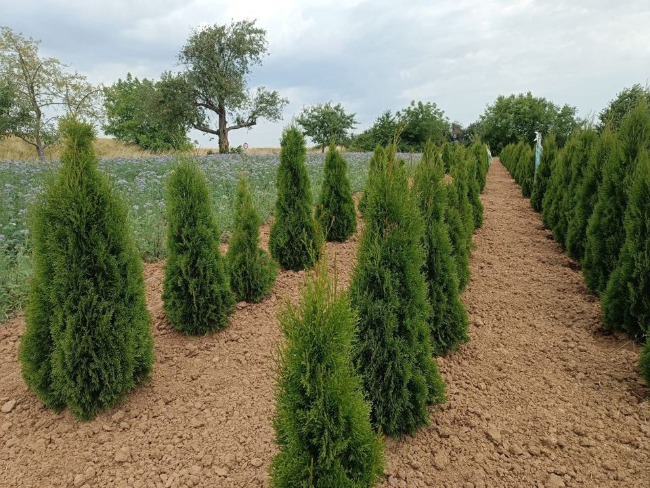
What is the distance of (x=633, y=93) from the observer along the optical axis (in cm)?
2553

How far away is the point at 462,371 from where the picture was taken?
13.8 ft

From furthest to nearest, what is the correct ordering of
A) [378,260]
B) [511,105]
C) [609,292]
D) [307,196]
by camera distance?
[511,105], [307,196], [609,292], [378,260]

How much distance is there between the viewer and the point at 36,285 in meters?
3.34

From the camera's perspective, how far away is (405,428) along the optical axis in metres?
3.23

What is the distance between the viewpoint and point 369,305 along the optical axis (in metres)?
2.98

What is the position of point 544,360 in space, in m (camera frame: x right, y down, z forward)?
(2.33, 1.24, 4.53)

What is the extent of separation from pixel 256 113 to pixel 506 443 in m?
35.8

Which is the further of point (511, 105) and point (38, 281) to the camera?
point (511, 105)

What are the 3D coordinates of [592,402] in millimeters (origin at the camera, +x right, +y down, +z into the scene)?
(2397, 1415, 3805)

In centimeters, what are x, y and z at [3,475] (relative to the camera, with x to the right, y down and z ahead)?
(-228, 164, 301)

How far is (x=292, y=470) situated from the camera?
2.10 metres

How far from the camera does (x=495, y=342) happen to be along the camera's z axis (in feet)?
16.0

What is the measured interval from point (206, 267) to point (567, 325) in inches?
176

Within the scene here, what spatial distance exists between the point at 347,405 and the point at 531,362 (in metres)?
3.18

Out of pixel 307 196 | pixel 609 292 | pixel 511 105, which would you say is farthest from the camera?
pixel 511 105

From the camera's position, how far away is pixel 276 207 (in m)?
6.46

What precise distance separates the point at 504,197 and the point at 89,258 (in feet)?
52.1

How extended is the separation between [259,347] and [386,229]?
2205 mm

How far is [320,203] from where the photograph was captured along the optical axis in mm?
7230

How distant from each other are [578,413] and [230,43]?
118 ft

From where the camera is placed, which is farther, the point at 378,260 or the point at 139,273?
the point at 139,273

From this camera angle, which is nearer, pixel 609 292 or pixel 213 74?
pixel 609 292
